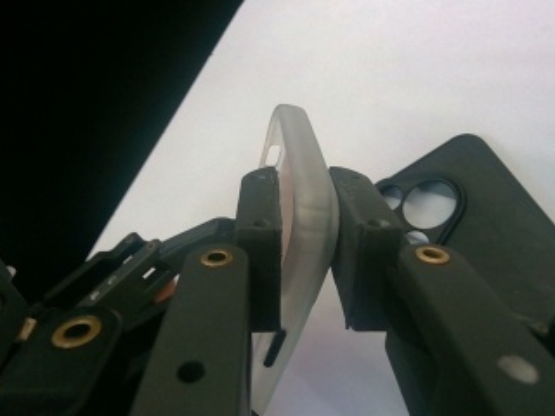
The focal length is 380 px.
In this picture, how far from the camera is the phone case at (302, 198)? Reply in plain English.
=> The distance between the lens and the phone case at (302, 198) is 9.3 cm.
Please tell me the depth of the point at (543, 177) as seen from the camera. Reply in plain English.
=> The estimated depth of the point at (543, 177) from the camera is 18.7 cm.
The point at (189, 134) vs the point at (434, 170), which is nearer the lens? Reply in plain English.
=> When the point at (189, 134) and the point at (434, 170) are compared by distance to the camera, the closer is the point at (434, 170).
